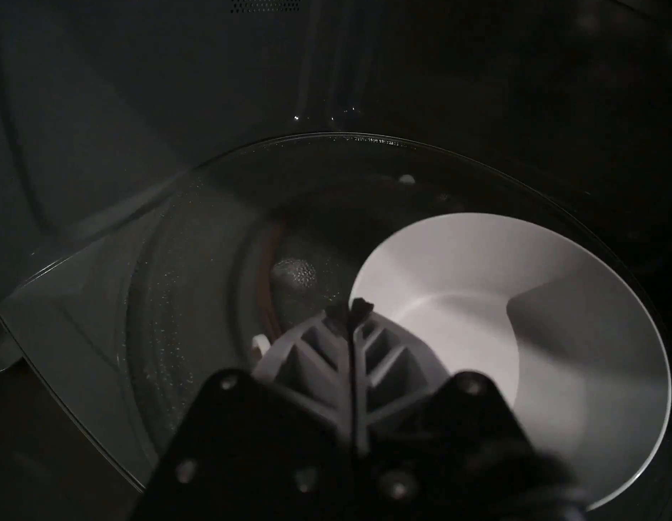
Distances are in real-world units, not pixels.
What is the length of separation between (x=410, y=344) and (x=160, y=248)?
144 mm

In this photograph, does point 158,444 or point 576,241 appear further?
point 576,241

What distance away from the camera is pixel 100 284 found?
17.0cm

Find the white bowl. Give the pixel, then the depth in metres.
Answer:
(540,315), 0.174 metres

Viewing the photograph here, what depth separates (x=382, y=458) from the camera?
2.32 inches

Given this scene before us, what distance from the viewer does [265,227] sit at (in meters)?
0.215

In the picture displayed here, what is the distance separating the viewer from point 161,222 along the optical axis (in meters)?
0.193

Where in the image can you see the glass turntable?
(202, 266)

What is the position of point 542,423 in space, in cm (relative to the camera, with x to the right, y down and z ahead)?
(9.5, 7.7, 15.2)

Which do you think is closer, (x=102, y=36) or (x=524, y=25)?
(x=102, y=36)

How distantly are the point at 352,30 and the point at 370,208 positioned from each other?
18.0 centimetres

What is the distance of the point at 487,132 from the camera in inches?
12.04

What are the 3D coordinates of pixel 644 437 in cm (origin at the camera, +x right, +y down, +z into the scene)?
(11.3, 6.9, 10.8)

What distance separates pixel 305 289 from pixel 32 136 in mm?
146

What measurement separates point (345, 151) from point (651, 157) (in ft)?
0.861

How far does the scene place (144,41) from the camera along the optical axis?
0.153 m

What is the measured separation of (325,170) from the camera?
0.892ft

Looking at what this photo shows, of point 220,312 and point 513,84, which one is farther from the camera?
point 513,84

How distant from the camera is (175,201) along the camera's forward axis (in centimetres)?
20.7
